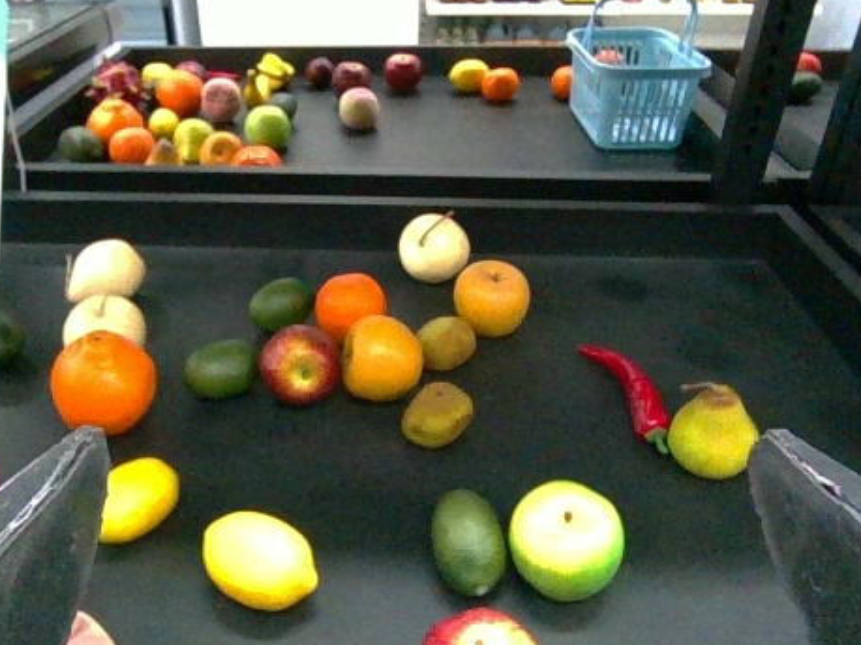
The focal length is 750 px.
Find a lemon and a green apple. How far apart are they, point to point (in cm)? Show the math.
Lemon: at (259, 559), depth ~ 54.3 cm
Green apple: at (563, 539), depth ~ 54.2 cm
Offset across the image ~ 22.2 cm
Depth offset = 54.3 - 54.2 = 0.1 cm
Straight-line distance = sqrt(offset across the image**2 + depth offset**2) = sqrt(22.2**2 + 0.1**2) = 22.2 cm
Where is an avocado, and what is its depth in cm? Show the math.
Location: (468, 539)
Opposite edges: (455, 489), (482, 597)
Span in the image = sqrt((482 - 455)**2 + (597 - 489)**2) = 111 px
True span ~ 8.4 cm
Distance from the camera = focal length * true span / span in the image = 750 * 8.4 / 111 = 56.8 cm
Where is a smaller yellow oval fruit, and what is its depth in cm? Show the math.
Location: (137, 499)
Opposite edges: (136, 539), (147, 457)
Span in the image = sqrt((147 - 136)**2 + (539 - 457)**2) = 83 px
True span ~ 6.6 cm
Distance from the camera = focal length * true span / span in the image = 750 * 6.6 / 83 = 59.6 cm
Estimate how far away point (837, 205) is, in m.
1.028
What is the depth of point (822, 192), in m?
1.043
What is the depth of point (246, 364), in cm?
76.8
